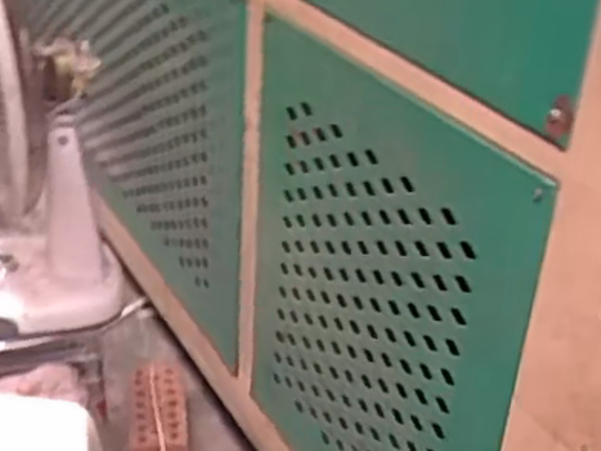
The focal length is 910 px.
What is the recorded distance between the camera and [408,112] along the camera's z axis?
950 mm

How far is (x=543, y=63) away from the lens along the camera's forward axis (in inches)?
61.50

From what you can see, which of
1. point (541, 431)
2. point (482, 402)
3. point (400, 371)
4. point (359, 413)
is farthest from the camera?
point (359, 413)

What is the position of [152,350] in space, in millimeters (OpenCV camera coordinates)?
(-329, 280, 2038)

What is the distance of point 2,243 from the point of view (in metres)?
1.543

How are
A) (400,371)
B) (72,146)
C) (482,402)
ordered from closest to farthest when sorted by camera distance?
(482,402) → (400,371) → (72,146)

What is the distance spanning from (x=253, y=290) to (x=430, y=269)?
0.531m

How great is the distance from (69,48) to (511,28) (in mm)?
682

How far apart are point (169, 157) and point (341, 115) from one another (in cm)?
63.9

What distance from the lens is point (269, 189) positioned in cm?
132.9

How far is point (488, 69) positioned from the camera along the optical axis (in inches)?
61.55

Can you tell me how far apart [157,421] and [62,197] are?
0.492m

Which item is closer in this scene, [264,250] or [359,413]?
[359,413]

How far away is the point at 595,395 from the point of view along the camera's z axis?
781 millimetres

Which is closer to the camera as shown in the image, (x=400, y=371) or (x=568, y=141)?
(x=568, y=141)

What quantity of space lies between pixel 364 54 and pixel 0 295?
74.8 centimetres

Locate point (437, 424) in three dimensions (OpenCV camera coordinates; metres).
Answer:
(0.157, 0.227, 1.022)

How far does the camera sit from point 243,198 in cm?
142.4

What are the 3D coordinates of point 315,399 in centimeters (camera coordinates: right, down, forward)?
(2.1, 25.3, 131.0)

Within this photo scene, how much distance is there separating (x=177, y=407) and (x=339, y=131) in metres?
0.826

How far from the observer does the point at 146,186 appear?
1.809m

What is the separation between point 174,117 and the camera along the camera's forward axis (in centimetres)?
159.3

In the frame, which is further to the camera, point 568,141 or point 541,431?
point 541,431
